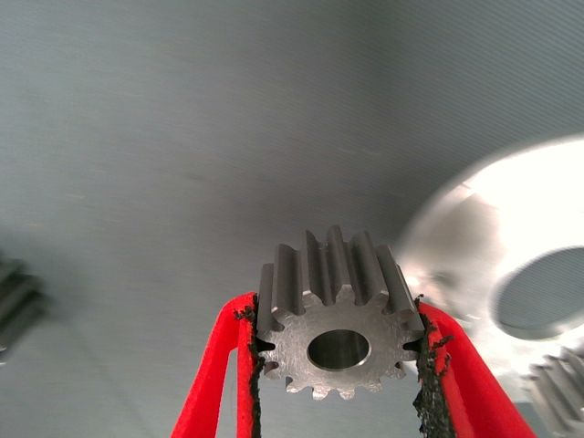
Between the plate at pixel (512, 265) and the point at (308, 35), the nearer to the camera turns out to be the point at (308, 35).
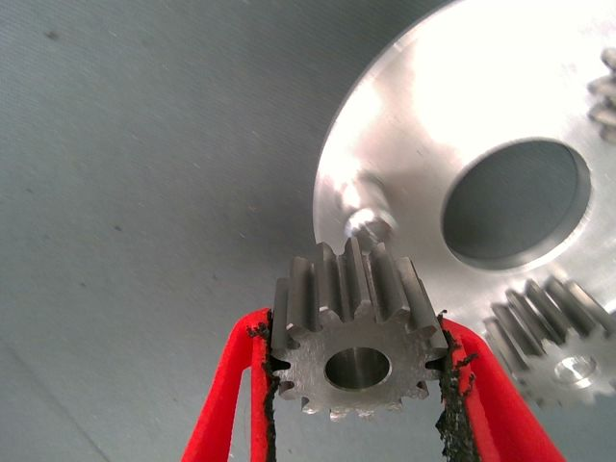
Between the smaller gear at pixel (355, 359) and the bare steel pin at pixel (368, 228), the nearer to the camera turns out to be the smaller gear.
